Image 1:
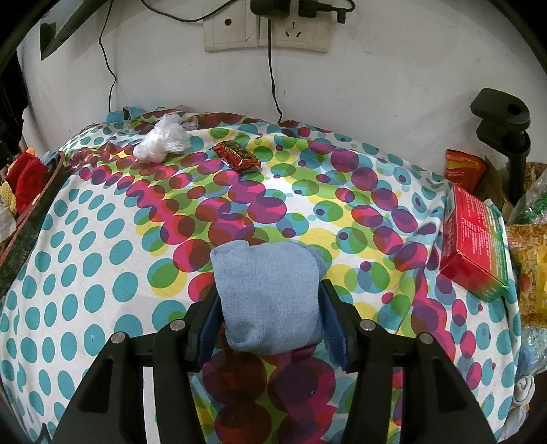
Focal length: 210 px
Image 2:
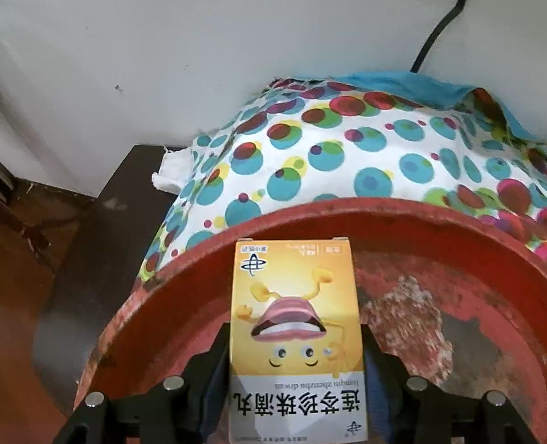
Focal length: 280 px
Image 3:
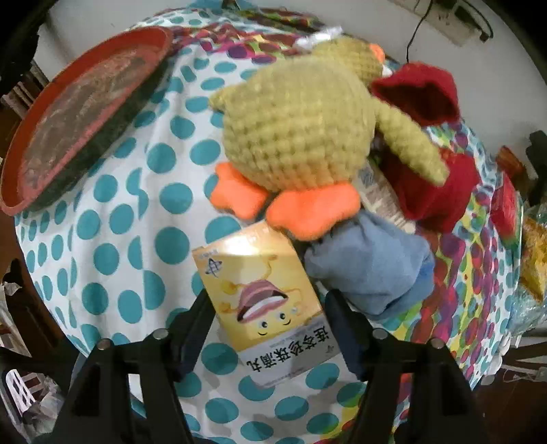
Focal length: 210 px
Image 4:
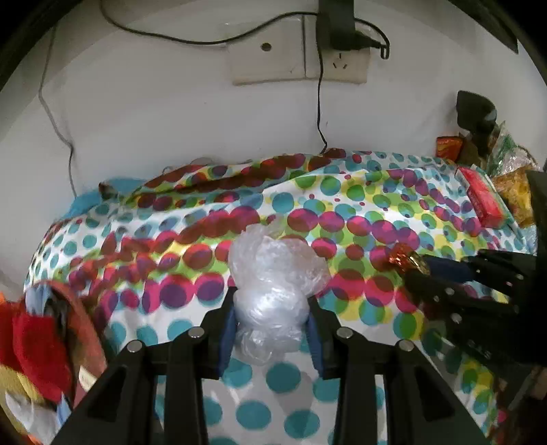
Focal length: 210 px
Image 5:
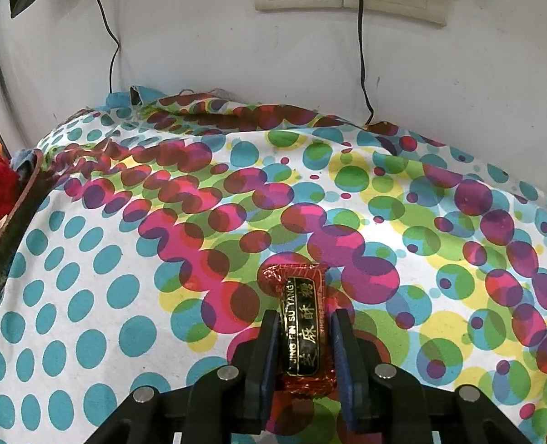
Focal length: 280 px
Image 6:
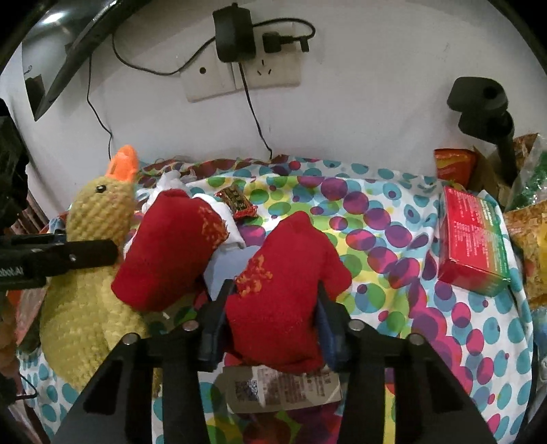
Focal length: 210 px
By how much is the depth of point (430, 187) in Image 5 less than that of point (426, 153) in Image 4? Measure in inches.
5.0
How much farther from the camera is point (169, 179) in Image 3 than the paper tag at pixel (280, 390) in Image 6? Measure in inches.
2.1
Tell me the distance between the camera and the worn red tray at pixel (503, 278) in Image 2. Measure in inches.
4.7
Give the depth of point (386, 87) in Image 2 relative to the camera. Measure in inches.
8.9
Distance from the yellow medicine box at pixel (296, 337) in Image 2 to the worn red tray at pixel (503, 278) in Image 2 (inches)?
5.1
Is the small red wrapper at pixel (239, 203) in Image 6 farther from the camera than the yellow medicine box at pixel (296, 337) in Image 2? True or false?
true
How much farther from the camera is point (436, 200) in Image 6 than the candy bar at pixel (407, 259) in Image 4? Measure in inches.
1.2
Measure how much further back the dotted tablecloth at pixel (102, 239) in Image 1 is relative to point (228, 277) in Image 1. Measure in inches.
2.1
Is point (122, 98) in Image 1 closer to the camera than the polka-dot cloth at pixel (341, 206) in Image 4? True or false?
false
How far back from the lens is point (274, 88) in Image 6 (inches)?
8.8
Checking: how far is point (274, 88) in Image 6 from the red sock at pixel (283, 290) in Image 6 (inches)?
9.8
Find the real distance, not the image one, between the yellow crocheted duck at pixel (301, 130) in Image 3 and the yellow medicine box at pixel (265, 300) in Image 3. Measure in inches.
3.2
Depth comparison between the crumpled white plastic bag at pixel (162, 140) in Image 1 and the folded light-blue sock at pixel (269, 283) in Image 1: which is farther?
crumpled white plastic bag
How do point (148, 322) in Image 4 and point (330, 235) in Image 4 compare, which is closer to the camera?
point (148, 322) in Image 4
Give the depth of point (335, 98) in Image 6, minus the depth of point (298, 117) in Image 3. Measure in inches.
5.4
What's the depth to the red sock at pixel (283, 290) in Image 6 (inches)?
3.5
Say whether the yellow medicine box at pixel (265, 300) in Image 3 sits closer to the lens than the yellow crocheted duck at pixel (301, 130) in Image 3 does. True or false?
false
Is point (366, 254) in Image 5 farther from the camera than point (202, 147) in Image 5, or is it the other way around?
point (202, 147) in Image 5
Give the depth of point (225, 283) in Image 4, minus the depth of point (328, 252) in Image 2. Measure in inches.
2.2
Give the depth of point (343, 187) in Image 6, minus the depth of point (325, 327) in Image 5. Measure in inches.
4.2
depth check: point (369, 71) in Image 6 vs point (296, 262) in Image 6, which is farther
point (369, 71) in Image 6
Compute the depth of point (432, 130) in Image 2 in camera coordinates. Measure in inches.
7.0
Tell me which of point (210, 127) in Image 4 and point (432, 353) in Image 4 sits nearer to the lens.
point (432, 353) in Image 4
